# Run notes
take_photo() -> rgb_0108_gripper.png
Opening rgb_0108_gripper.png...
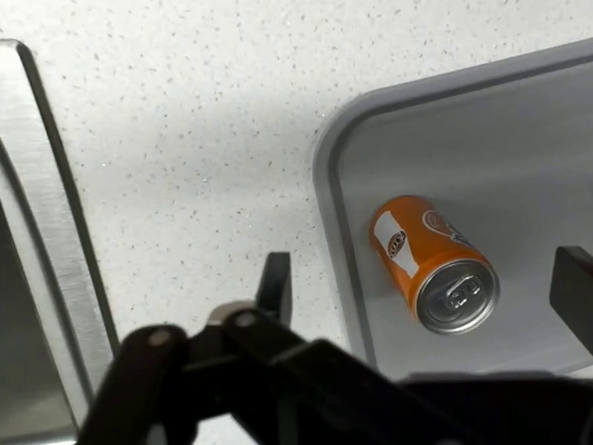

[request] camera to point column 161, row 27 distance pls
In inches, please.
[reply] 12.0
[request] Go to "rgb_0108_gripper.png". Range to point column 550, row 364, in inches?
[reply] 17.8
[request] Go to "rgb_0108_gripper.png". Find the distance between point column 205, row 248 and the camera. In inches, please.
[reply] 14.5
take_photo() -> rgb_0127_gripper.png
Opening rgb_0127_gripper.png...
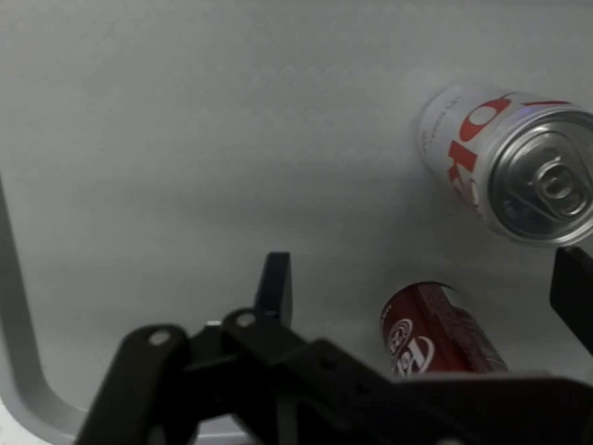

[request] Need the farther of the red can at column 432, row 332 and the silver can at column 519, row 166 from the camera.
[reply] red can
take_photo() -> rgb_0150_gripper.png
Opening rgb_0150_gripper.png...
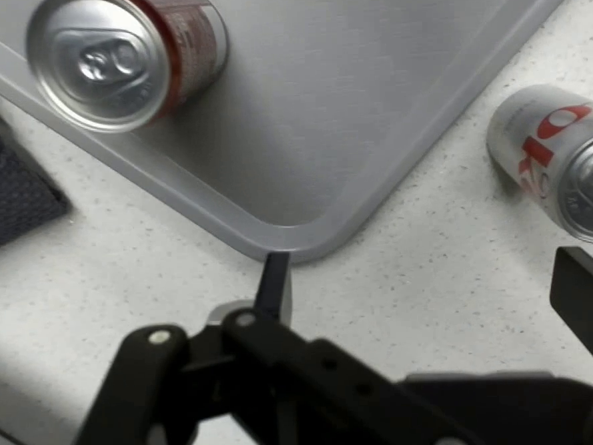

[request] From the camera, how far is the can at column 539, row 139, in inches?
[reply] 8.6
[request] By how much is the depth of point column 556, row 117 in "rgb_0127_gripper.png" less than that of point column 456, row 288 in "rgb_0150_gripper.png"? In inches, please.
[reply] 6.8
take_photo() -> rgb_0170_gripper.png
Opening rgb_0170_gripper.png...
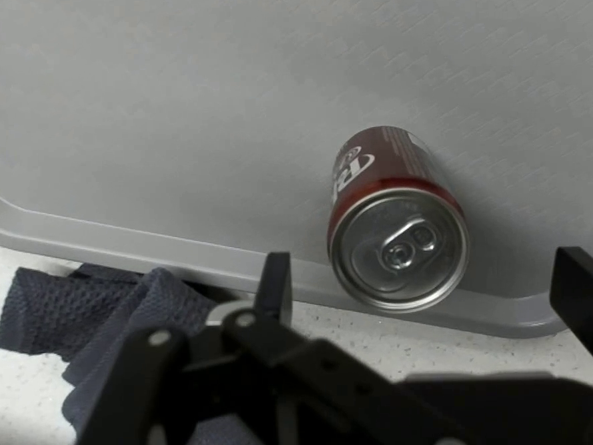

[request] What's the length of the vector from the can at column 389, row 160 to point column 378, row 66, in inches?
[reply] 3.2
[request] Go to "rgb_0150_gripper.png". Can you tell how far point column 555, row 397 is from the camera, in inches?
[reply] 3.4
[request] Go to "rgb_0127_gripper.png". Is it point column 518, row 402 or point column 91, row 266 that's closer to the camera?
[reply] point column 518, row 402
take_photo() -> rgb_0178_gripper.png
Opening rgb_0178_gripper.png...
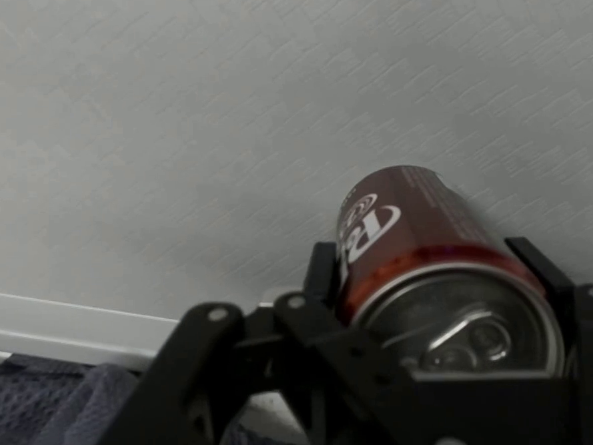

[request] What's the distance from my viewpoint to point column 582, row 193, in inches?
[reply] 8.0
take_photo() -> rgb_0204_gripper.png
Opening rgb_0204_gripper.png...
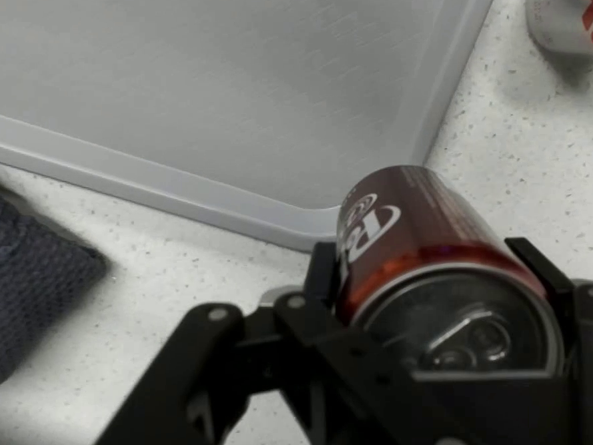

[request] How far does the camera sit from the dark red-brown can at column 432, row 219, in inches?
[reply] 5.5
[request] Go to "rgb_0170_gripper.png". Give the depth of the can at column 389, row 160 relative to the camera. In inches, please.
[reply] 8.0
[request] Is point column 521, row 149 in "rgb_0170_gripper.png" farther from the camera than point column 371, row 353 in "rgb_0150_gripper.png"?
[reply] Nope.
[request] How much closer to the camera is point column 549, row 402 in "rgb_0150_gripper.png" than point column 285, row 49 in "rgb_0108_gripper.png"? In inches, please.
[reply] 9.2
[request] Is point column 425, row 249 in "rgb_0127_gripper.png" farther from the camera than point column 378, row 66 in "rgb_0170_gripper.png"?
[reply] Yep.
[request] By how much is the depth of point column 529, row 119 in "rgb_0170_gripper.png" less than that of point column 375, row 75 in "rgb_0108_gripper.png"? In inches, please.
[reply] 2.8
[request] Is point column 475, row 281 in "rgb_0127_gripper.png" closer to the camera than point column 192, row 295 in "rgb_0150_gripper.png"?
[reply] Yep.
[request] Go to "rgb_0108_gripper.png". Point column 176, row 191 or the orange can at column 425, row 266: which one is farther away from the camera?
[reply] point column 176, row 191
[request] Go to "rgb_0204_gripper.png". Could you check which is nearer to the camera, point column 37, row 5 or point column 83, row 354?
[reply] point column 37, row 5
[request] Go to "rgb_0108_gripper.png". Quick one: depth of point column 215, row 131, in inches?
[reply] 13.2
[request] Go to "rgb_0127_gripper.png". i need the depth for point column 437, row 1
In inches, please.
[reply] 9.8
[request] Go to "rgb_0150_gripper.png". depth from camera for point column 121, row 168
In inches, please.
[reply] 12.1
